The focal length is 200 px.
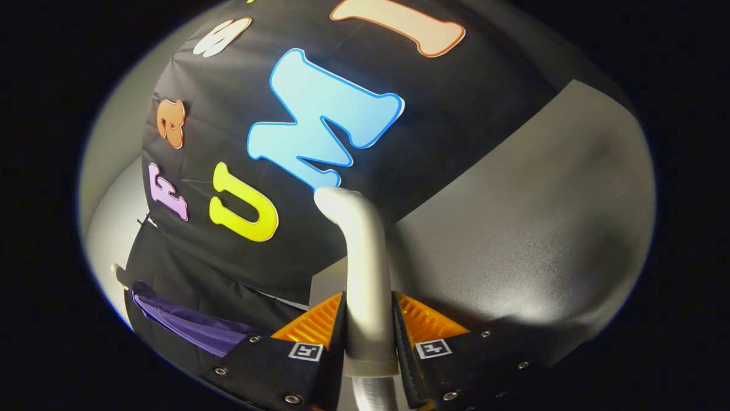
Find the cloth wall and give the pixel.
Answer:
(456, 106)

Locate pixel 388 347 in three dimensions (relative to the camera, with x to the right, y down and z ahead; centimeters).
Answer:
(1.4, 9.6, 8.8)

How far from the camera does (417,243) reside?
0.581 ft

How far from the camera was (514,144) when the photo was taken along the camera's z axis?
0.126m

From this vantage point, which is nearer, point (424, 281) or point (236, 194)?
point (424, 281)

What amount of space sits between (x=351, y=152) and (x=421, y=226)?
316 millimetres

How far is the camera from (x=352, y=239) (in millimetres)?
157

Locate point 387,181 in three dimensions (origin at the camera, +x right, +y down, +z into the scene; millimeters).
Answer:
(55, -66, 474)

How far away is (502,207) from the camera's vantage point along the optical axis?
0.388 ft

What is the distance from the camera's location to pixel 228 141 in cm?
44.2

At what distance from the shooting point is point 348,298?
4.83 inches

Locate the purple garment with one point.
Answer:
[184,323]

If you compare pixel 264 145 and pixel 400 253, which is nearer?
pixel 400 253

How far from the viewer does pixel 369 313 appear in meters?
0.105

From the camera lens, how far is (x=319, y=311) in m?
0.108

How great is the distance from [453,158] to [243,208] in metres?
0.657

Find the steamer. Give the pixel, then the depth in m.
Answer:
(364, 268), 0.131 m

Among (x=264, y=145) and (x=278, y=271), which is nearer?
(x=264, y=145)

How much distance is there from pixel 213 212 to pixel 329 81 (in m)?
0.680
